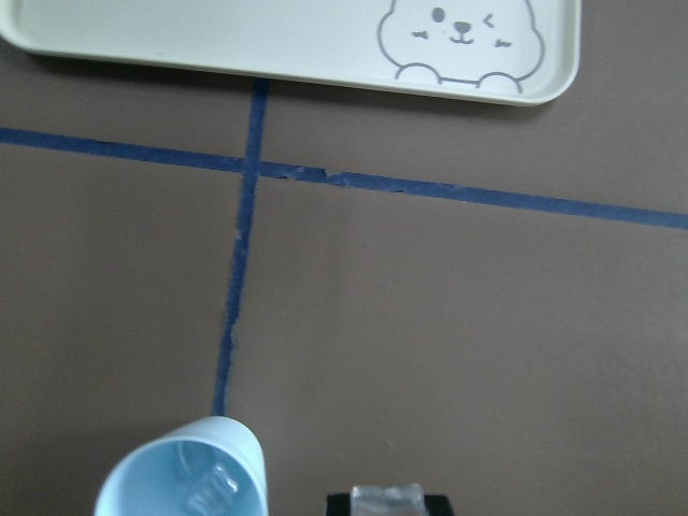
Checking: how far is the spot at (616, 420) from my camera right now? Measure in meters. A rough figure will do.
Estimated at 0.32 m.
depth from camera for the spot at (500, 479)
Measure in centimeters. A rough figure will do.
32 cm.
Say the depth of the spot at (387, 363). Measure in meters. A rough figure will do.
0.32 m from the camera.
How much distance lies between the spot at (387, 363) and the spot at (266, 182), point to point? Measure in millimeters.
Somewhere around 141 mm.
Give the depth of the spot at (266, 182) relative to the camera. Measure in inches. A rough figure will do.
Looks like 13 in.
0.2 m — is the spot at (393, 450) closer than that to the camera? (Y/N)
N.
